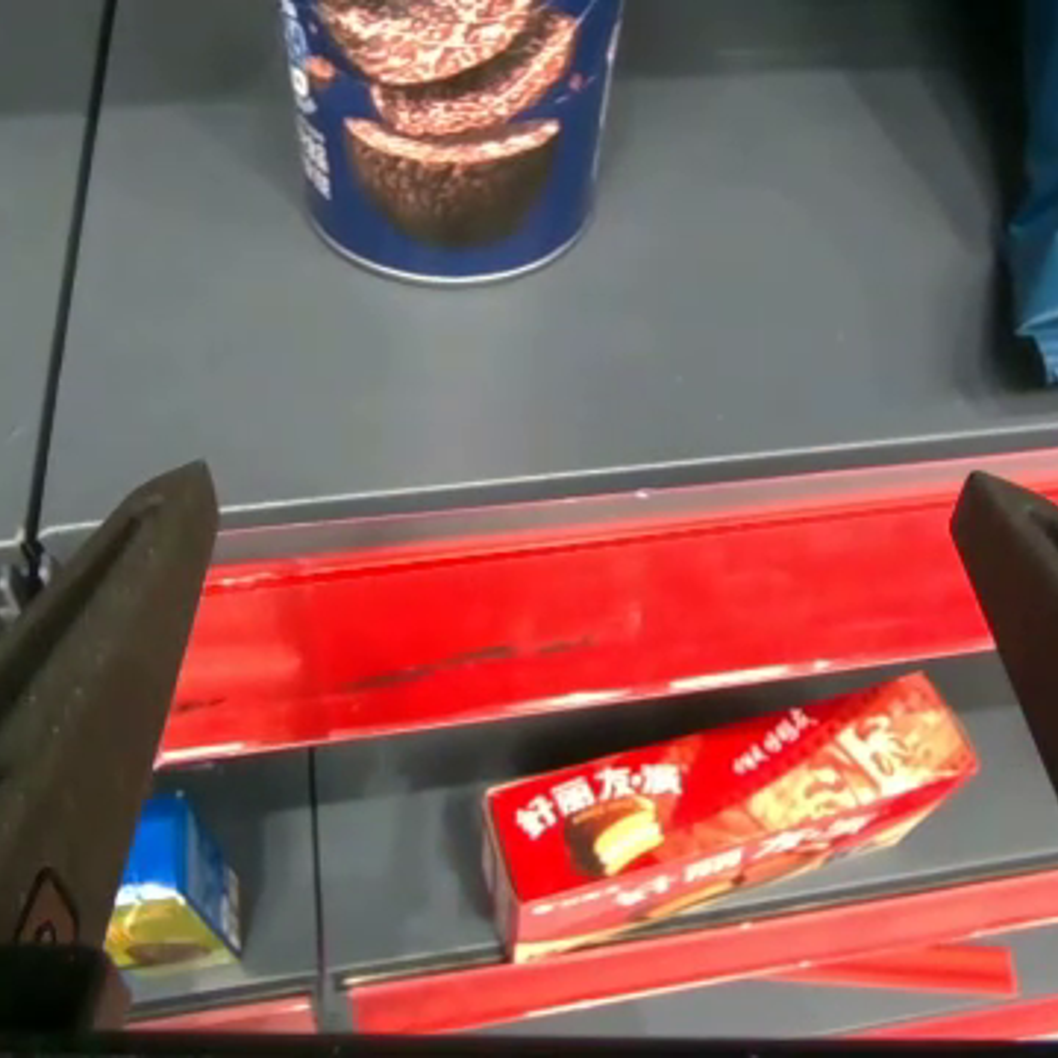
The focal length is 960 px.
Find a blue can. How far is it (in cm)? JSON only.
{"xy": [448, 86], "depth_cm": 18.1}
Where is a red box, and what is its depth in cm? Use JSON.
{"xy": [695, 818], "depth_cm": 45.3}
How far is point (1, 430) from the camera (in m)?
0.185
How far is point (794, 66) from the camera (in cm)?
27.0
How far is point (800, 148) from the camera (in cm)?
24.9
